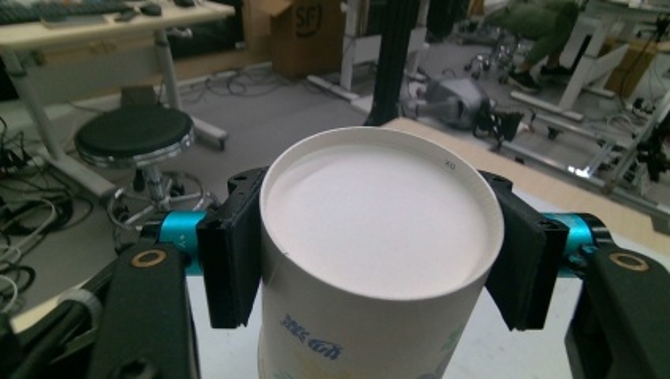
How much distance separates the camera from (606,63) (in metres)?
2.325

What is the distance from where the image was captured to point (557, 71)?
2790 mm

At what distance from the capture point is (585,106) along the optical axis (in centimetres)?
247.5

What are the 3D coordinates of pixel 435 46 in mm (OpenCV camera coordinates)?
(1049, -1496, 3584)

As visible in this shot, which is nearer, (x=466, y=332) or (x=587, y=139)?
(x=466, y=332)

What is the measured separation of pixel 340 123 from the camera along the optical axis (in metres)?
2.039

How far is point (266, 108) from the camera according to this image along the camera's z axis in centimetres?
213.2

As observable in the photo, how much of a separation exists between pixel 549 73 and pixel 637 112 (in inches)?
27.29

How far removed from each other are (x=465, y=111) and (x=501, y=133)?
0.224 metres

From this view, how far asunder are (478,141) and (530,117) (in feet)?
1.879

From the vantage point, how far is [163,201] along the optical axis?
3.904ft

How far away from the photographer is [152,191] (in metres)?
1.161

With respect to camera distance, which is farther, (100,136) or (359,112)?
(359,112)

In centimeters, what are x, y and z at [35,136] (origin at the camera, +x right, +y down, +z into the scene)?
(-145.3, -25.5, 164.9)

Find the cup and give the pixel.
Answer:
(380,237)

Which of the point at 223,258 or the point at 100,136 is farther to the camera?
the point at 100,136

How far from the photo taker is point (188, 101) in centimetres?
212.1

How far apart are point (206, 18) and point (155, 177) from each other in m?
0.643
